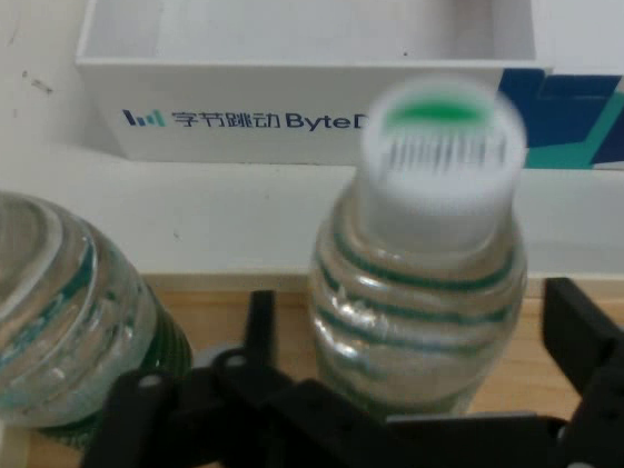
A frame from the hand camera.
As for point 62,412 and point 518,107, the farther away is point 518,107.
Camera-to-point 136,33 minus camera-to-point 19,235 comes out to 0.19 metres.
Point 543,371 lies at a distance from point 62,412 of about 0.20 metres.
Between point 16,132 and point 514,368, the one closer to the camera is point 514,368.
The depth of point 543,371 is 0.30 metres.
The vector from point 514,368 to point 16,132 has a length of 0.29 metres.
